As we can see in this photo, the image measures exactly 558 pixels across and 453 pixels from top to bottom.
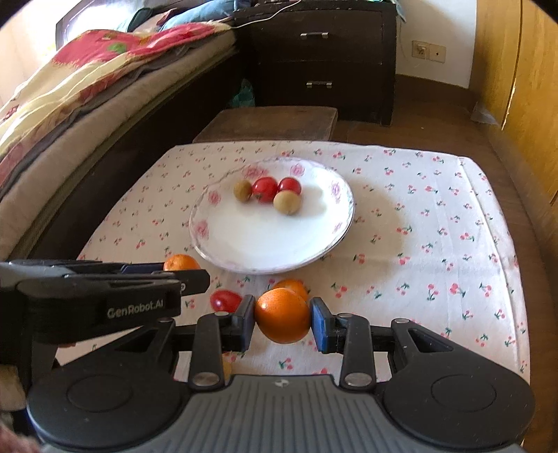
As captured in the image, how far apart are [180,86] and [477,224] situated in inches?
28.28

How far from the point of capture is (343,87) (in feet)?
2.68

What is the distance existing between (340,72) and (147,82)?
65.8cm

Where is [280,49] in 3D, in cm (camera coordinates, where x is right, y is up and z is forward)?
(-0.1, 69.2, 74.4)

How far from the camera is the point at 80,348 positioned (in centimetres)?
22.7

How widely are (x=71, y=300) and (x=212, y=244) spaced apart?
20.6cm

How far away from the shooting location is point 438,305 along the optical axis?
213 millimetres

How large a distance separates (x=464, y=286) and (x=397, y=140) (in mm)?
783

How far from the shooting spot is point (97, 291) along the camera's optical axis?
3.57 inches

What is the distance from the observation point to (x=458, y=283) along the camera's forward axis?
221mm

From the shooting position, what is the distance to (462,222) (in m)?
0.27

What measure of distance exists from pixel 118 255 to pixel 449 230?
0.43m

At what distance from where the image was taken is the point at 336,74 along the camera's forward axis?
781 millimetres

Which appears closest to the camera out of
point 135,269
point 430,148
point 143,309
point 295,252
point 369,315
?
point 143,309

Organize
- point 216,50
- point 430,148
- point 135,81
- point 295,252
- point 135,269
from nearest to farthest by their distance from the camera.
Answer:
point 135,269 < point 295,252 < point 135,81 < point 216,50 < point 430,148

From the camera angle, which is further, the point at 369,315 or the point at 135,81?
the point at 135,81

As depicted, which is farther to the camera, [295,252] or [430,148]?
[430,148]

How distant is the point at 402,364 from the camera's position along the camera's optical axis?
0.217 feet

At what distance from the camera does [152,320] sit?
11.8cm

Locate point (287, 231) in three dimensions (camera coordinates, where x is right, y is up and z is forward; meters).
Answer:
(0.008, 0.013, 0.294)

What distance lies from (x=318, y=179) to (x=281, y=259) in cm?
12.2

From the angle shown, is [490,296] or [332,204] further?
[332,204]

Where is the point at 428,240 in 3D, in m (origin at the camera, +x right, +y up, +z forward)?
(0.167, 0.002, 0.261)
